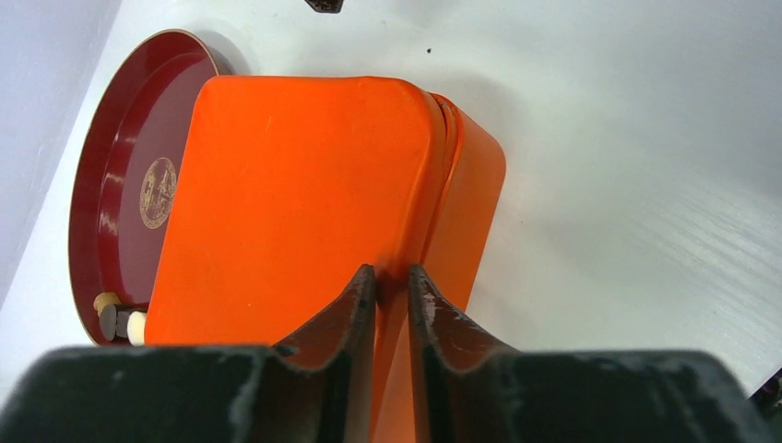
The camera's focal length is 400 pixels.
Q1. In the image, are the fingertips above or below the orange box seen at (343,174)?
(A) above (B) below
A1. B

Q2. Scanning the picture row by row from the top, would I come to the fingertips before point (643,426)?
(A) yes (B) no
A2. A

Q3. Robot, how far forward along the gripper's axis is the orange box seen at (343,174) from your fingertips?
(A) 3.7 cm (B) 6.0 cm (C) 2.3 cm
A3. A

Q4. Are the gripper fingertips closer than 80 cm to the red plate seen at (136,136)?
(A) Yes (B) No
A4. A

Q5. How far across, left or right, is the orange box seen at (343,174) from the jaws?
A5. Left 1.9 cm.

